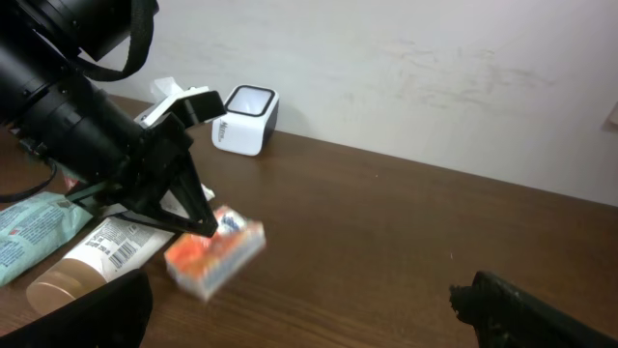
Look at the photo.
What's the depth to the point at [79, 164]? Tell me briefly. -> Looks like 20.3 cm.
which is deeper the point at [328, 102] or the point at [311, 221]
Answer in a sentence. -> The point at [328, 102] is the farther one.
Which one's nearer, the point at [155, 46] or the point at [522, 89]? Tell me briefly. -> The point at [522, 89].
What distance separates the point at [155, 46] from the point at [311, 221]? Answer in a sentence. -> The distance is about 50.8 cm.
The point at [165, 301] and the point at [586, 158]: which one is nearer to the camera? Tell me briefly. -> Looks like the point at [165, 301].
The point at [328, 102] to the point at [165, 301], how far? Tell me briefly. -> Looks like 44.1 cm.
